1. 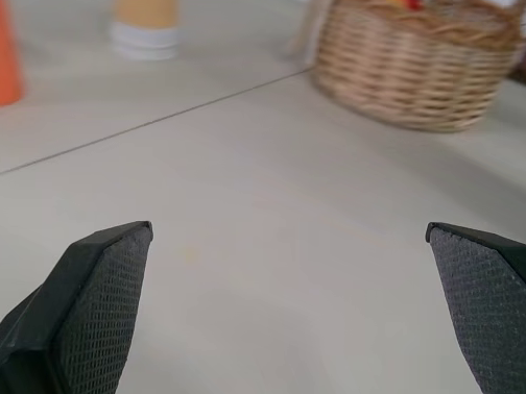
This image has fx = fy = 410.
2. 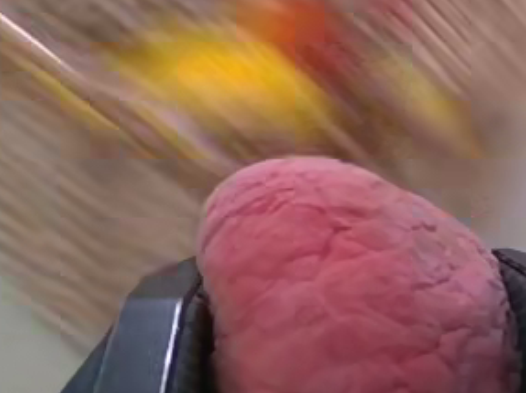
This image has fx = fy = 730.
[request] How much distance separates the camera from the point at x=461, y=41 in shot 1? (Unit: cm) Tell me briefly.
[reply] The depth is 35.6 centimeters.
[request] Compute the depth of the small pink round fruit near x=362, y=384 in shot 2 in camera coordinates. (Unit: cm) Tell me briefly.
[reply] Roughly 6.8 centimeters from the viewpoint.
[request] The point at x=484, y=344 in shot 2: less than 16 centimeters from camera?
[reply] Yes.
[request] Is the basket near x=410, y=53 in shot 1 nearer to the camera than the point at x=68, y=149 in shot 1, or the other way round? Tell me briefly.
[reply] The point at x=68, y=149 in shot 1 is closest.
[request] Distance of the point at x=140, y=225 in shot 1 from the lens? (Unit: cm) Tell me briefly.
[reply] About 9.9 centimeters.
